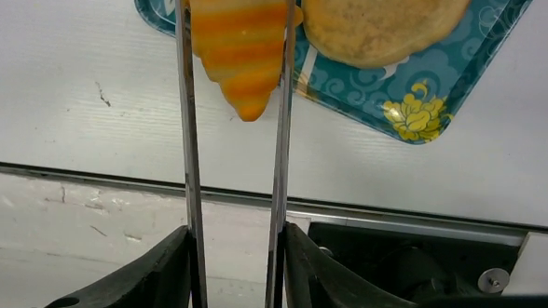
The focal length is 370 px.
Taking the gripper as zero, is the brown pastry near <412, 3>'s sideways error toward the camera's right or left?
right
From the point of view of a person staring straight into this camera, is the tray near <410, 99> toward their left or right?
left
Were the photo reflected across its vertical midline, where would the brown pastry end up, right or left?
left
